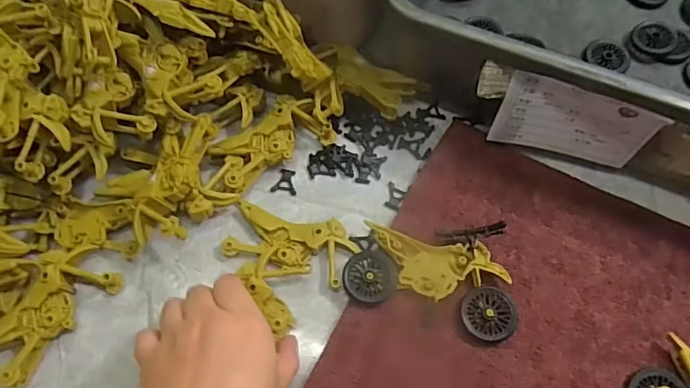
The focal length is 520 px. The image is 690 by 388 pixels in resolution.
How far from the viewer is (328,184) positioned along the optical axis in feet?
1.36

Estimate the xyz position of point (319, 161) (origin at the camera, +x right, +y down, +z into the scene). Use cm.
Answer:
(-2.1, -2.6, 42.1)

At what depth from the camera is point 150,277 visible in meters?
0.38

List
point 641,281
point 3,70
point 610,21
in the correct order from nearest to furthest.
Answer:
point 3,70 → point 641,281 → point 610,21

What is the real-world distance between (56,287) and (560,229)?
36.4 centimetres

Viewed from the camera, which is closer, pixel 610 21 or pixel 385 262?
pixel 385 262

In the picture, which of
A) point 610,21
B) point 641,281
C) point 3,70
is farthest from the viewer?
point 610,21

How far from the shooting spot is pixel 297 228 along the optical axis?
0.39 metres

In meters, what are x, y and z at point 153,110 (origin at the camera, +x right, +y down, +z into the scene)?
(-0.139, -0.061, 0.375)

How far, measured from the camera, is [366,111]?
44.1 centimetres

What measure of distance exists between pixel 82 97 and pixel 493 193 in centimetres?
31.3

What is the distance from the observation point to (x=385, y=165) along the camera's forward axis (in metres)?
0.42

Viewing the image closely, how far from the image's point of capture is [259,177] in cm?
41.3

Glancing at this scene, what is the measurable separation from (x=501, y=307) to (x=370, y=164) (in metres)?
0.15

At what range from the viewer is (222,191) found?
1.305ft

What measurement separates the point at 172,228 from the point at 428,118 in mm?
225

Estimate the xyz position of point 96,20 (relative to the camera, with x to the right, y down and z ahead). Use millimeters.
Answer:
(-167, -116, 348)

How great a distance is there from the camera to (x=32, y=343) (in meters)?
0.35

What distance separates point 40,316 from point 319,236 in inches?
7.71

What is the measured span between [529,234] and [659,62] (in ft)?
0.73

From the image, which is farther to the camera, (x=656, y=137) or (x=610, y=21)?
(x=610, y=21)

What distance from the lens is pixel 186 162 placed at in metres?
0.37

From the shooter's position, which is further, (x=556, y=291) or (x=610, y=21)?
(x=610, y=21)
